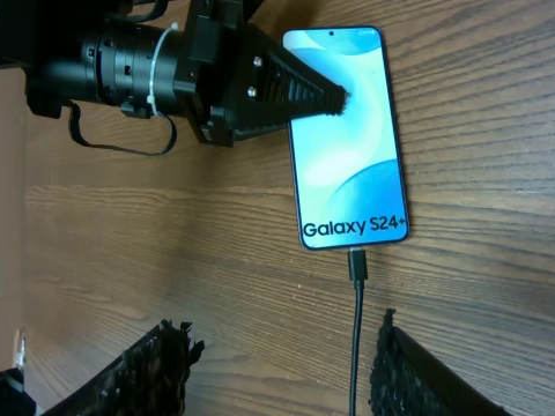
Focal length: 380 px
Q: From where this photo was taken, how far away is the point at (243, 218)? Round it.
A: around 0.37 m
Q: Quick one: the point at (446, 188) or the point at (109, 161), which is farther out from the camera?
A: the point at (109, 161)
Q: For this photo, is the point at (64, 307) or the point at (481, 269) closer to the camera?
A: the point at (481, 269)
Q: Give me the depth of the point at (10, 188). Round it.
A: around 0.77 m
